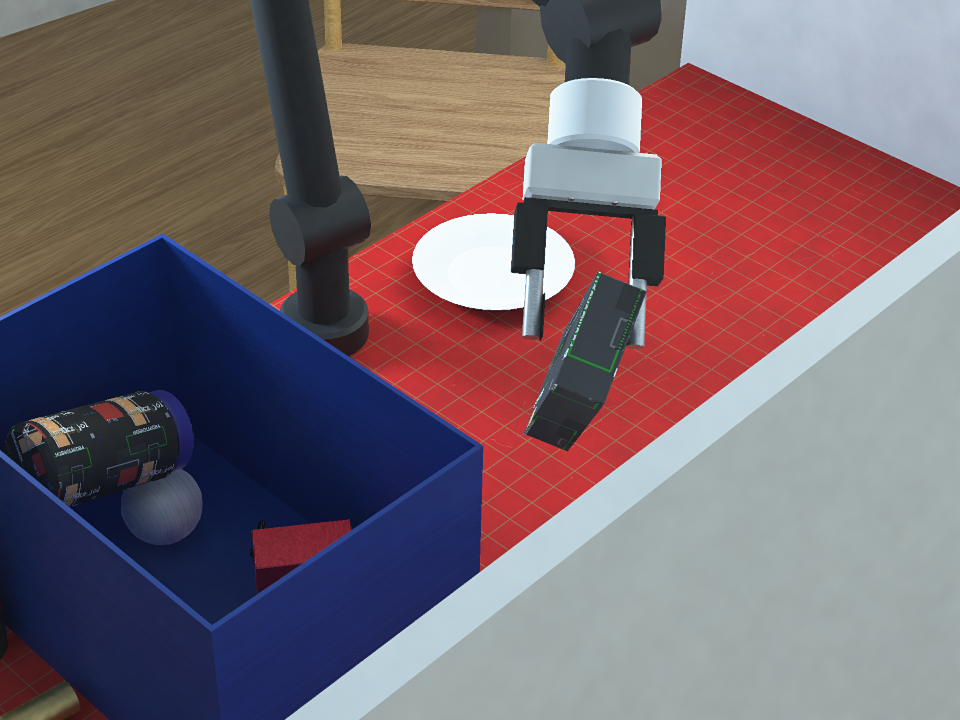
Query: What's the depth to the point at [200, 182]?
[A] 3.57 metres
[B] 2.18 metres
Result: [A] 3.57 metres
Query: Of the plate located at [482, 262] and the box located at [585, 361], which is a longer way from the camera?
[A] the box
[B] the plate
Result: [B] the plate
Query: Where along the depth axis is the ball located at [163, 508], counting from the camera?
[A] 1.51 metres
[B] 0.90 metres
[C] 0.32 metres
[D] 0.54 metres
Result: [A] 1.51 metres
Query: Camera-to-jar located at [104, 445] range?
[A] 0.84 metres
[B] 1.43 metres
[C] 0.49 metres
Result: [B] 1.43 metres
Query: Which is farther out, the point at [19, 296] or the point at [87, 406]?
[A] the point at [19, 296]
[B] the point at [87, 406]
Result: [A] the point at [19, 296]
Query: Report the depth value at the point at [467, 179].
[A] 2.77 metres
[B] 1.74 metres
Result: [A] 2.77 metres
